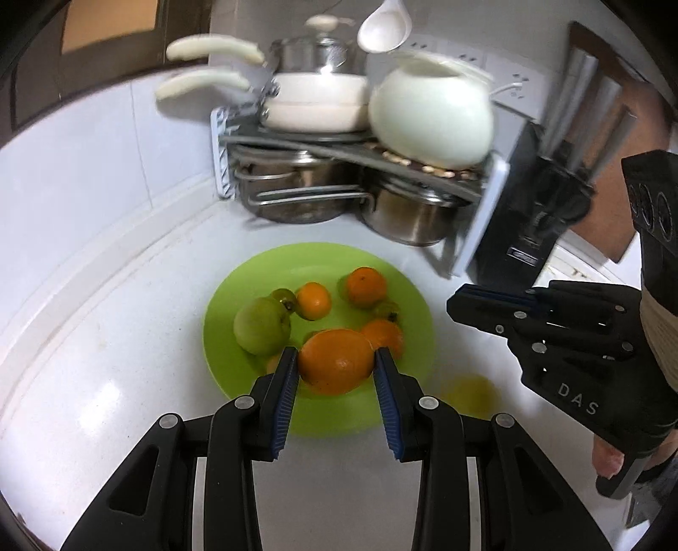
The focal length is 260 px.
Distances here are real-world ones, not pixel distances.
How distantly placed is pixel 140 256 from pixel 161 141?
171 mm

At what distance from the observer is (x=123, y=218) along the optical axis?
265 millimetres

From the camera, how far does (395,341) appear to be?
0.21 meters

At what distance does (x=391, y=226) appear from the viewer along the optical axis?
0.35 m

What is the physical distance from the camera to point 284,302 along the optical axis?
235 millimetres

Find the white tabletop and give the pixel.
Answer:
[106, 360]

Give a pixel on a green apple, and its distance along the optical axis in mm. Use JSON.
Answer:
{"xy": [262, 325], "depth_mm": 196}

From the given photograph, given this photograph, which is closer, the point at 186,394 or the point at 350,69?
the point at 186,394

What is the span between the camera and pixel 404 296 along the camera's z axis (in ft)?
0.90

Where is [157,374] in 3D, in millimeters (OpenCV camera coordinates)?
(-169, 82, 194)

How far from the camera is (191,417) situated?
17.4 centimetres

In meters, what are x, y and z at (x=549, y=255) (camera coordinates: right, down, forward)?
(0.276, -0.042, 0.252)

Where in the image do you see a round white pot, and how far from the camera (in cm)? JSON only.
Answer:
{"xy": [430, 116], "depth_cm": 20.4}

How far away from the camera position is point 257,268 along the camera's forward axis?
0.28 m

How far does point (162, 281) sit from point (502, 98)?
575mm

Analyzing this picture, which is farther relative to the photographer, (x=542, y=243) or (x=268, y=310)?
(x=542, y=243)

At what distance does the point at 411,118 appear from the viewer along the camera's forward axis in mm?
215

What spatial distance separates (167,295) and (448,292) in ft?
1.13

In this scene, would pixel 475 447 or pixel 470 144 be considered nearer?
pixel 475 447

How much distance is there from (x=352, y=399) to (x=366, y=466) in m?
0.06
